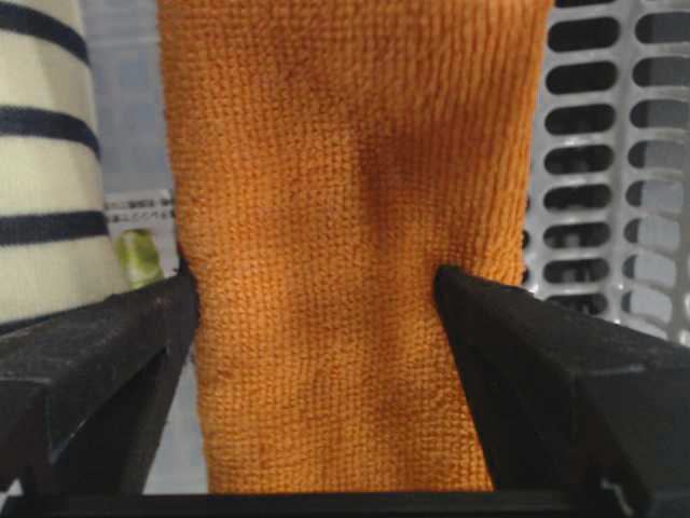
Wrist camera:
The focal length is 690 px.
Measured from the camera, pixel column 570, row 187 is 24 cm away.
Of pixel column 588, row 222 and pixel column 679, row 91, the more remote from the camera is pixel column 588, row 222.
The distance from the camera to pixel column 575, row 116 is 23 cm.
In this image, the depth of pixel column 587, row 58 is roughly 22 cm.
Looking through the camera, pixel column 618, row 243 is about 24 cm away.
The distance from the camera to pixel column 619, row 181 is 23 cm.
